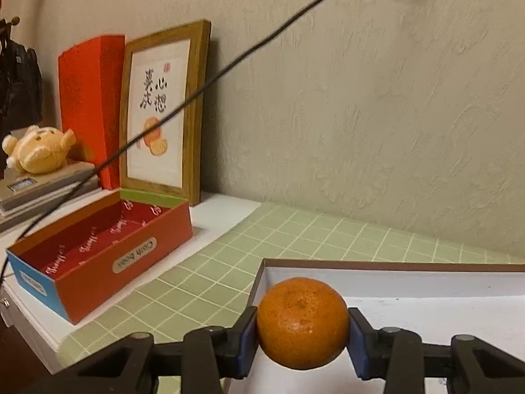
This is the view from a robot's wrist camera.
Prompt: To pick up the big mandarin located at 303,327, how wide is it across? Give it in m. Digits only.
Response: 0.037

Prompt: Tell me how far into the scene the big mandarin located at 303,327 sits, measured from the camera. Give it in m. Digits only.
Response: 0.126

